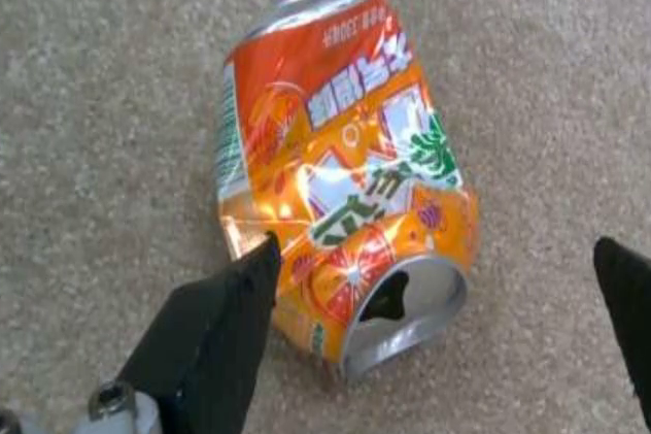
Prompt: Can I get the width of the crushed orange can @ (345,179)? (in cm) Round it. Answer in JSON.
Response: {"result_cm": 9}

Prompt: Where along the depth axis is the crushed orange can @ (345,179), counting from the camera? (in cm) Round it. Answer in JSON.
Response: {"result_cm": 18}

